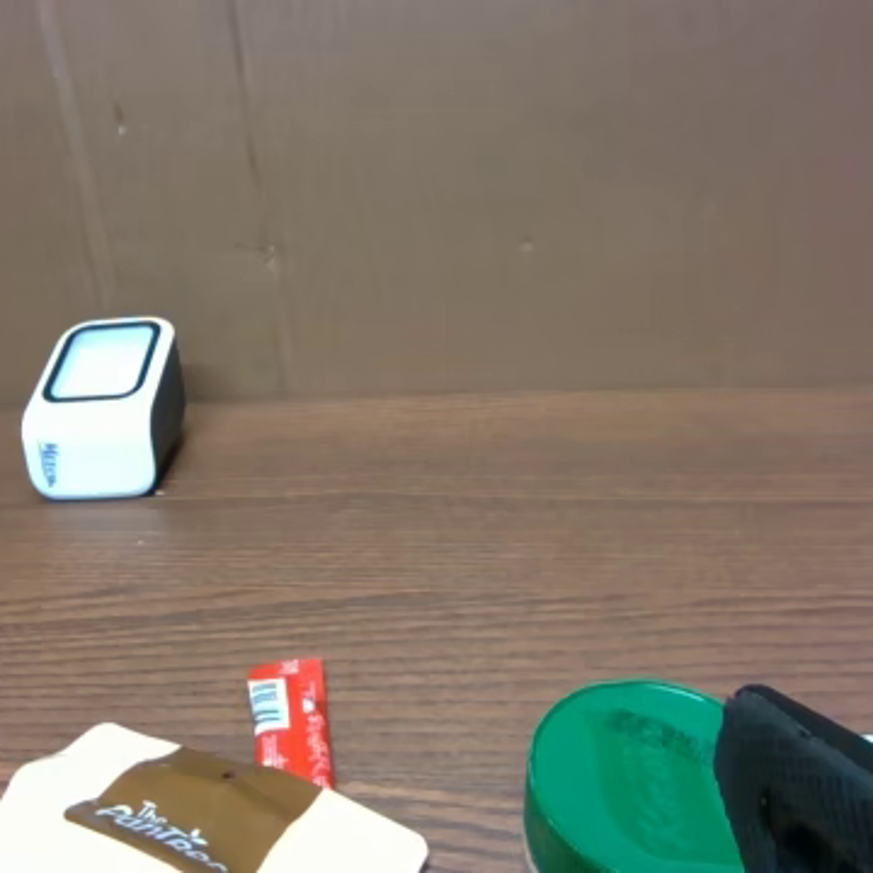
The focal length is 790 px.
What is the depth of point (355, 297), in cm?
61.2
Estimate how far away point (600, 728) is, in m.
0.210
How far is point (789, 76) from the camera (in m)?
0.498
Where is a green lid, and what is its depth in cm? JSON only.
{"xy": [624, 803], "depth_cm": 18.9}
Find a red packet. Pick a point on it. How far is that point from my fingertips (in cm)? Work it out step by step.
Where the fingertips would meet: pixel (343, 722), depth ~ 9.5 cm
Red packet: pixel (289, 702), depth ~ 33.7 cm
Ahead = object depth - fingertip depth = 33.7 - 9.5 = 24.2 cm
Right of the fingertips ~ -2.3 cm
Down from the fingertips ~ 8.1 cm
Distance = sqrt(ahead**2 + right**2 + down**2) = sqrt(24.2**2 + (-2.3)**2 + 8.1**2) = 25.6 cm
